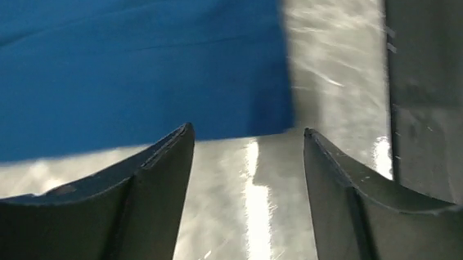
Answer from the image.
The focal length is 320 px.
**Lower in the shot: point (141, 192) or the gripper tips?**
Point (141, 192) is lower in the shot.

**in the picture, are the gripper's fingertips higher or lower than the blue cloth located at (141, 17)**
In the picture, the gripper's fingertips appear lower than the blue cloth located at (141, 17).

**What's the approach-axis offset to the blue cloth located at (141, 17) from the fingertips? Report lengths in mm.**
Roughly 126 mm.

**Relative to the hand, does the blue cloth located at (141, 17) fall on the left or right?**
Looks like left.

